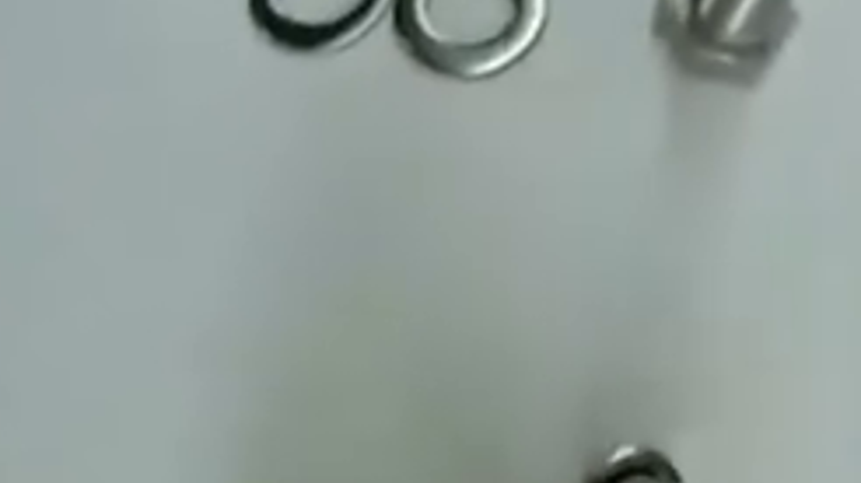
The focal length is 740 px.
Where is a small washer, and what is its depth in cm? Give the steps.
Location: (470, 61)
Opposite edges: (397, 12), (544, 12)
Span in the image = 544 − 397 = 147 px
Physical span ≈ 3.4 cm
Distance = focal length × physical span ÷ span in the image = 740 × 3.4 ÷ 147 = 17.1 cm
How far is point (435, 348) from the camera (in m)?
0.150
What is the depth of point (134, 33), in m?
0.163
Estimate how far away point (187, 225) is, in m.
0.154
